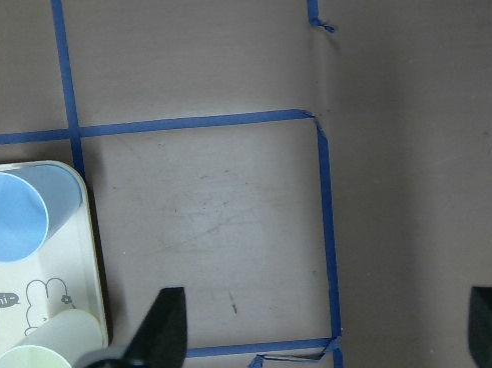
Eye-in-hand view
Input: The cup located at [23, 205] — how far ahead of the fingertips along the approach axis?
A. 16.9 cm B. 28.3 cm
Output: B
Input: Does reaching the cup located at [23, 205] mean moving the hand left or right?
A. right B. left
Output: B
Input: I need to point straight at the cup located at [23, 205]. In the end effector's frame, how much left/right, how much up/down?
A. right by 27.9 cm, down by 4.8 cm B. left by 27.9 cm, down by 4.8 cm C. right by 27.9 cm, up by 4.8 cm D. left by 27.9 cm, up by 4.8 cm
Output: B
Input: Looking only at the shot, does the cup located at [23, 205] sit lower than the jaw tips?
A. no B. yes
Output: A
